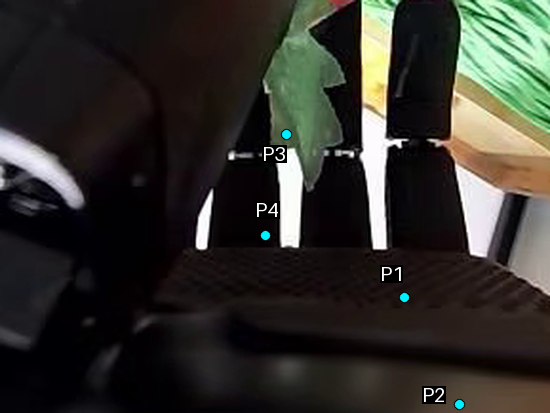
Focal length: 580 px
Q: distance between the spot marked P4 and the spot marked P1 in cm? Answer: About 7 cm.
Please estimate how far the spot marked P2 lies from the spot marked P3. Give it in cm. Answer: I get 9 cm.
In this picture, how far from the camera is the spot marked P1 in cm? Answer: It's about 8 cm away.
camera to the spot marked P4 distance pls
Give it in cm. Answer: About 15 cm.
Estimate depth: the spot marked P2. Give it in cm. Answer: 5 cm or so.
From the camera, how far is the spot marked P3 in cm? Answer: The spot marked P3 sits about 14 cm away.
